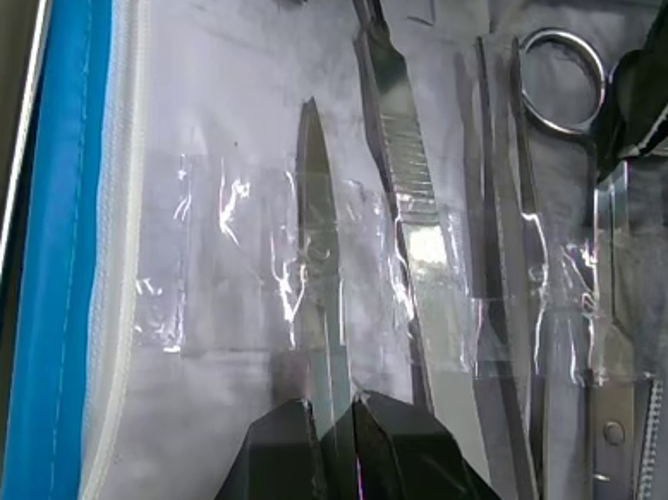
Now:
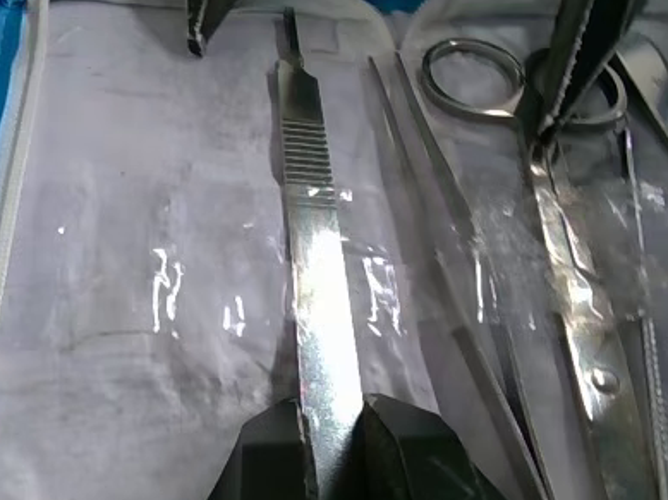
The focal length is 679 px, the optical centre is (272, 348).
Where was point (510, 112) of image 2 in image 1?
[587, 128]
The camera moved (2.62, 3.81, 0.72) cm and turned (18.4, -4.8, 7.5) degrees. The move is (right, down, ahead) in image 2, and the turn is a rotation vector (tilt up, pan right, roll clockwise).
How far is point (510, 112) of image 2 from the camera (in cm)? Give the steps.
Same point in image 1: (587, 128)
Lens distortion: small
Corrected for the turn = (587, 128) rotated by (-18.4, 4.8, -7.5) degrees = (621, 307)
Disparity in y = 307 − 112 = 195 px
Pixels from centre = 307 − 348 = -41 px
Depth = (focal length × move down − pixels from centre × move ahead) ÷ disparity = (679 × 3.81 − (-41) × 0.72) ÷ 195 = (2586.99 − (-29.52)) ÷ 195 = 2616.51 ÷ 195 = 13.4 cm
